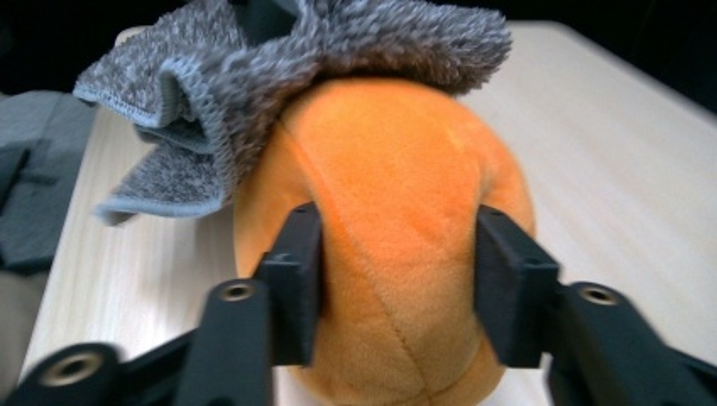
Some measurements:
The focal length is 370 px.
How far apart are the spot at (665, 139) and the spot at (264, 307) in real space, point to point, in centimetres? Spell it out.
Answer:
forty-four centimetres
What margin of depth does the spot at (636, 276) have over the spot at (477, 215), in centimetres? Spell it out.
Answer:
fourteen centimetres
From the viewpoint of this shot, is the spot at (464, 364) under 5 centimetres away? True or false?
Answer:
false
